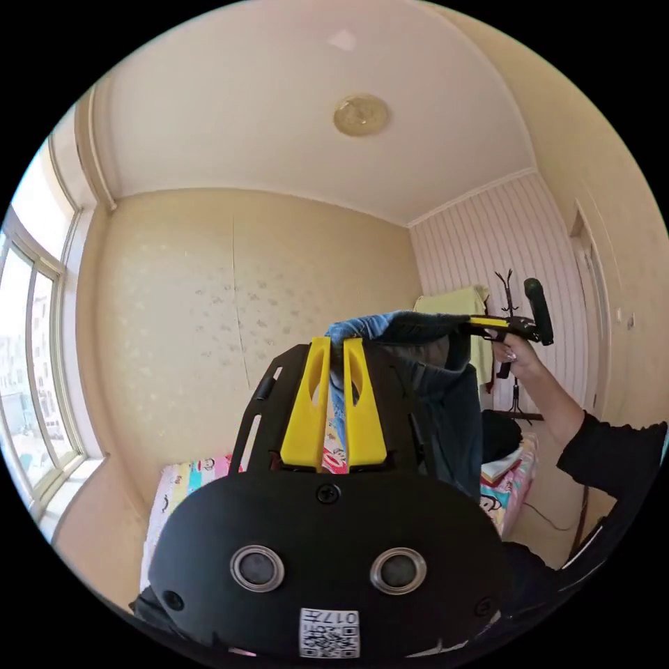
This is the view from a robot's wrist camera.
Operator: The spot at pixel (468, 297) is how far from the spot at pixel (167, 421) (meters)?
Robot: 3.13 metres
Operator: Between the spot at pixel (387, 179) and the spot at pixel (182, 379), what's the distance (meters)?
Robot: 2.86 metres
Operator: At what distance from the camera does the spot at pixel (456, 273) appear (meters)?
Robot: 2.30 metres
Operator: From the camera, how far is the spot at pixel (365, 301) (meters)?
Robot: 2.17 metres
Operator: Camera distance of the spot at pixel (237, 287) (meters)?
Robot: 1.49 metres
Operator: Which of the spot at pixel (182, 379) and the spot at pixel (468, 297) is the camera farther from?
Robot: The spot at pixel (468, 297)
Operator: what is distance between the spot at pixel (365, 301) and the spot at pixel (237, 287)
I need it in meters.
Robot: 1.34 metres
